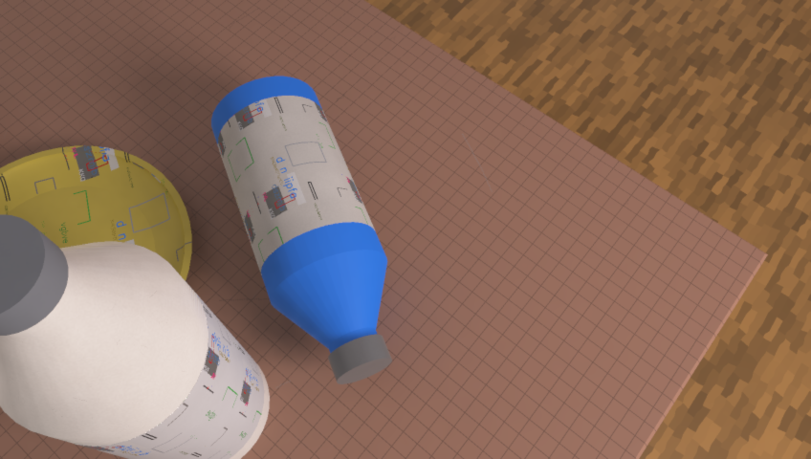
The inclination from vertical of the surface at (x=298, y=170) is 82 degrees.
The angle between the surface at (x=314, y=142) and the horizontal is 34 degrees.
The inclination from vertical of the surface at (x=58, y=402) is 29 degrees.
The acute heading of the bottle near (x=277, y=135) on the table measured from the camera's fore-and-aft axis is 22 degrees.
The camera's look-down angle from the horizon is 64 degrees.
